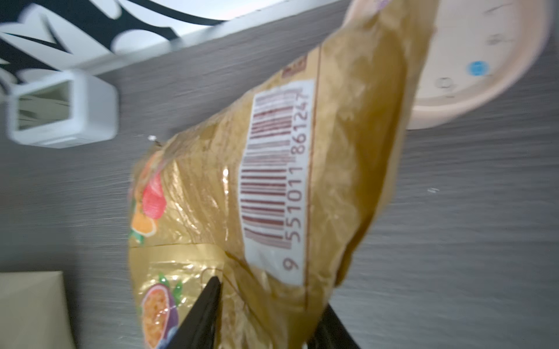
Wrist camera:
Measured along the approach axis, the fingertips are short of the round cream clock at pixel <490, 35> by 105 millimetres.
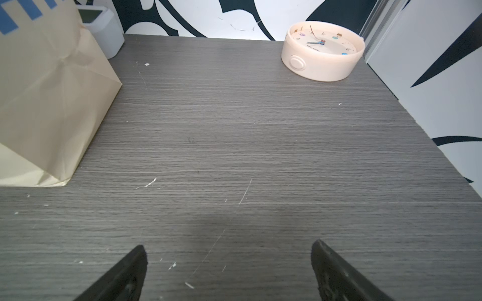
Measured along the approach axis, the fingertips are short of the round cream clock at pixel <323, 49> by 254 millimetres.
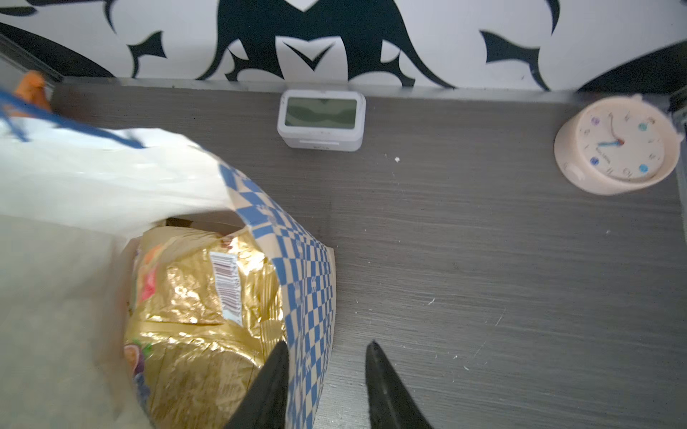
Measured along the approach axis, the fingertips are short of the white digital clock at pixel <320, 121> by 328 millimetres.
